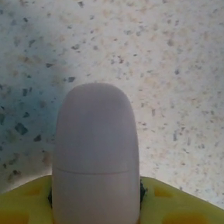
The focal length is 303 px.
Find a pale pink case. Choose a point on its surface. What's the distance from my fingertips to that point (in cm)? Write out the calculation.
Where the fingertips would meet: pixel (97, 194), depth ~ 9.3 cm
Pale pink case: pixel (95, 146), depth ~ 6.8 cm
Ahead = object depth - fingertip depth = 6.8 - 9.3 = -2.5 cm
Right of the fingertips ~ -0.1 cm
Down from the fingertips ~ -2.0 cm
Distance = sqrt(ahead**2 + right**2 + down**2) = sqrt((-2.5)**2 + (-0.1)**2 + (-2.0)**2) = 3.2 cm
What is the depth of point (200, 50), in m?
0.193
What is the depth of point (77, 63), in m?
0.121
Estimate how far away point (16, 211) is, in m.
0.072
